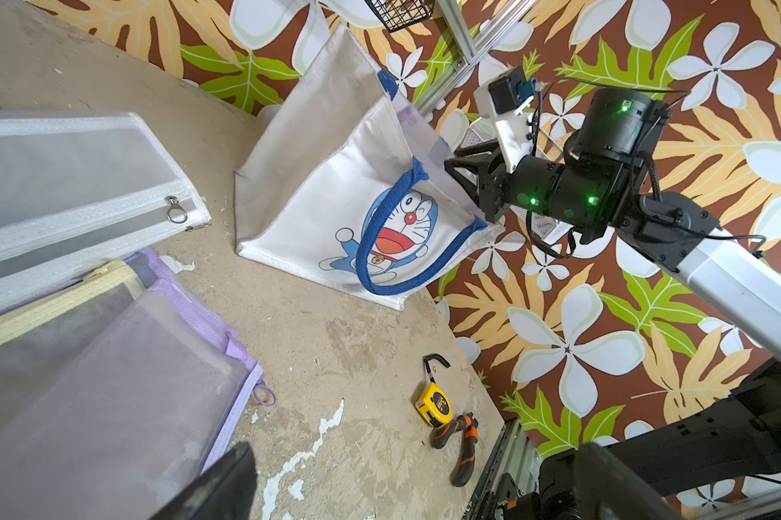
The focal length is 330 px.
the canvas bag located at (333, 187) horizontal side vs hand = left
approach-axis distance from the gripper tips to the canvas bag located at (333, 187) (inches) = 12.0
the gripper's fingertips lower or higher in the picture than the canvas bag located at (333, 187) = lower
